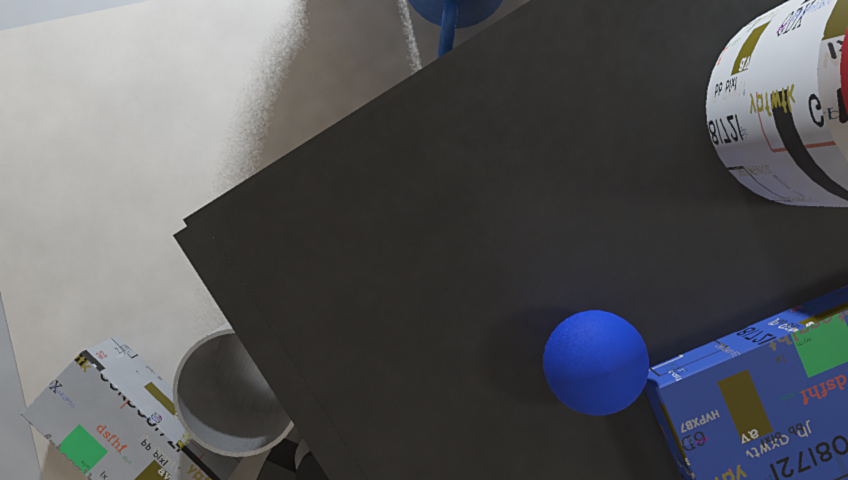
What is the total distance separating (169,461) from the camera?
0.583 metres

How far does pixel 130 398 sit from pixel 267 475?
0.112 metres

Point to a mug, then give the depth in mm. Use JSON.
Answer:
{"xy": [450, 8], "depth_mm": 551}

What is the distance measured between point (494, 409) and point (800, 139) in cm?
16.9

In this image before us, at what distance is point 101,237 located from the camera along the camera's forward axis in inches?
25.35

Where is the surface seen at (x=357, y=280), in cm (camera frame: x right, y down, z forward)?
(-2.9, 1.8, 35.8)

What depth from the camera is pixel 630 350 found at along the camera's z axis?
32.1 cm

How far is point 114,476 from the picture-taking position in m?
0.583

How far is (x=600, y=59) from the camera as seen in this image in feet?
1.157

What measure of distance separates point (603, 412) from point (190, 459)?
1.181ft

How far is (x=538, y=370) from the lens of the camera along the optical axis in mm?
360

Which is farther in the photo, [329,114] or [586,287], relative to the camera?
[329,114]

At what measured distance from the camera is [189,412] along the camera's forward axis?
22.06 inches

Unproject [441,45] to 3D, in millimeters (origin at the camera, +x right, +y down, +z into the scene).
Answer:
(12, -133, 560)

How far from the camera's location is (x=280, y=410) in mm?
647

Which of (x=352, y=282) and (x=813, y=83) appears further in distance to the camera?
(x=352, y=282)

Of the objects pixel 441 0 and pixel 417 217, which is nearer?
pixel 417 217

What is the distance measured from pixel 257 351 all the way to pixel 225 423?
0.857 ft
